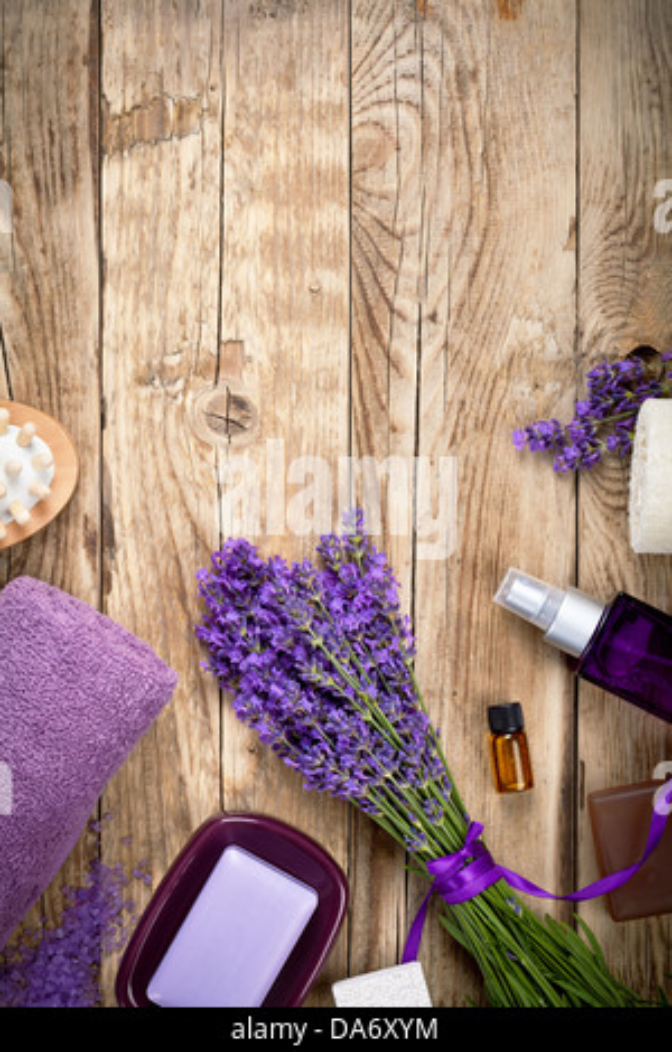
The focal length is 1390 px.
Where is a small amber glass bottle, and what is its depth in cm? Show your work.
Pixel: (509, 748)
Opposite edges: (505, 706), (516, 791)
Apparent span = √((516 - 505)² + (791 - 706)²) = 86 px
Real span ≈ 4.7 cm
Depth = focal length · real span / apparent span = 1390 · 4.7 / 86 = 76.0 cm
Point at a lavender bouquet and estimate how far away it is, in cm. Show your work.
Pixel: (377, 741)
Opposite edges: (229, 540), (570, 1006)
Apparent span = √((570 - 229)² + (1006 - 540)²) = 577 px
Real span ≈ 29.8 cm
Depth = focal length · real span / apparent span = 1390 · 29.8 / 577 = 71.8 cm
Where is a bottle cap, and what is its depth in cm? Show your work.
Pixel: (552, 609)
Opposite edges: (502, 583), (592, 632)
Apparent span = √((592 - 502)² + (632 - 583)²) = 102 px
Real span ≈ 5.3 cm
Depth = focal length · real span / apparent span = 1390 · 5.3 / 102 = 72.2 cm
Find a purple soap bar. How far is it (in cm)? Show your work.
Pixel: (234, 936)
Opposite edges: (175, 1006), (285, 874)
Apparent span = √((285 - 175)² + (1006 - 874)²) = 172 px
Real span ≈ 8.9 cm
Depth = focal length · real span / apparent span = 1390 · 8.9 / 172 = 71.9 cm
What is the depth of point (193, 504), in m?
0.770
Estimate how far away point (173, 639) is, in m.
0.766
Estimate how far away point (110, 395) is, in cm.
76.9
